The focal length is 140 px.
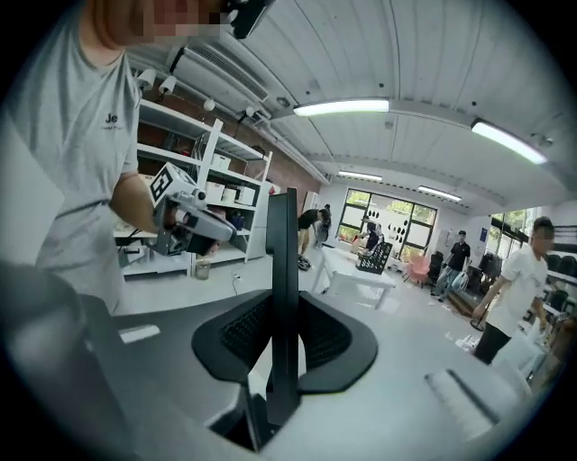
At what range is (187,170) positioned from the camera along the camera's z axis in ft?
5.490

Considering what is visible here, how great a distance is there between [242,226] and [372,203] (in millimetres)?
4820

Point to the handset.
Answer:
[281,289]

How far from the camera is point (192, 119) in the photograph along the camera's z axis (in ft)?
3.552

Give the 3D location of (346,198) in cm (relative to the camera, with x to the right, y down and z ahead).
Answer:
(238.7, -110.2, 524.1)

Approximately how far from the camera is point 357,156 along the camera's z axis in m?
3.074

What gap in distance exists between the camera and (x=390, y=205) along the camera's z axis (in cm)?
429.6

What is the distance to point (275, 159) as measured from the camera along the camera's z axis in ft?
10.435

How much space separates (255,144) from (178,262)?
2580mm

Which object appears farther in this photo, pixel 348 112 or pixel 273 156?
pixel 273 156

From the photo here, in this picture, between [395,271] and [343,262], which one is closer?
[343,262]

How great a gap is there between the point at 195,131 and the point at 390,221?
5.885 m

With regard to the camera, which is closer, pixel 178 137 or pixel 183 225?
pixel 183 225

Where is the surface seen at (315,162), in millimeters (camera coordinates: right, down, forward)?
(899, -2107, 4257)

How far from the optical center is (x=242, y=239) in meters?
2.432

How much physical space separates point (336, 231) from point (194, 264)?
16.766 ft

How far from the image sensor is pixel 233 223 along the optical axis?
1.992 m

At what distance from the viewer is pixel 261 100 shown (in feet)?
5.106
